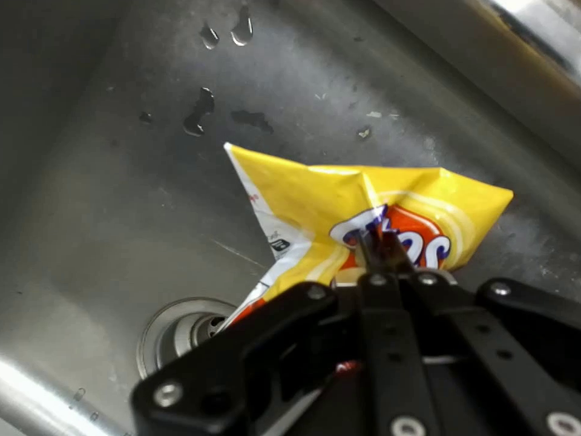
Camera-to-spot at column 338, row 237 range?
Answer:
Close to 174 millimeters.
Along the viewing direction, how far away is the spot at column 117, row 277?
Answer:
Its depth is about 331 millimeters.
From the camera, how far is the spot at column 129, row 34?
Answer:
Looks like 275 millimeters.
How far away from the viewer does the spot at column 278, row 419 sit?
Answer:
108 millimeters or so.
How far is it from the spot at column 278, row 419 over to the spot at column 129, row 34?
Answer:
They're about 252 millimeters apart.
From where the camera stands, is the spot at column 290, row 194 or the spot at column 138, row 190 closer?
Answer:
The spot at column 290, row 194, I think.
What depth does the camera see the spot at column 111, row 240 at?
Answer:
321 millimeters.
How far is the spot at column 290, row 194 to the spot at column 138, row 190?
Answer:
Best guess: 169 millimeters.
